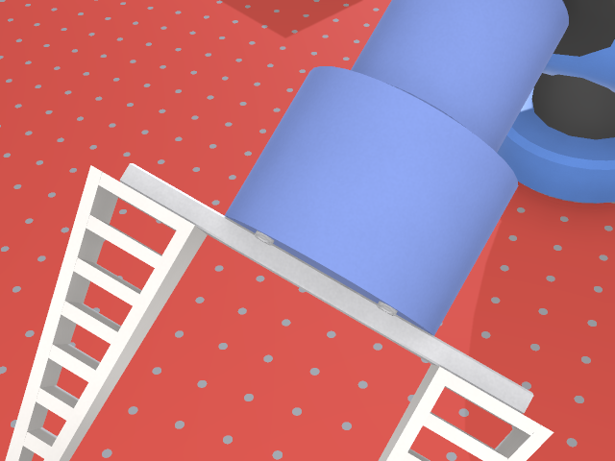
point (526, 76) depth from viewpoint - 22 cm.
closer to viewer point (606, 261) vs point (446, 97) - Point (446, 97).
greater camera distance (point (298, 407), point (613, 88)) - Point (613, 88).
depth at point (581, 389) - 45 cm.
point (307, 301) depth estimate - 50 cm.
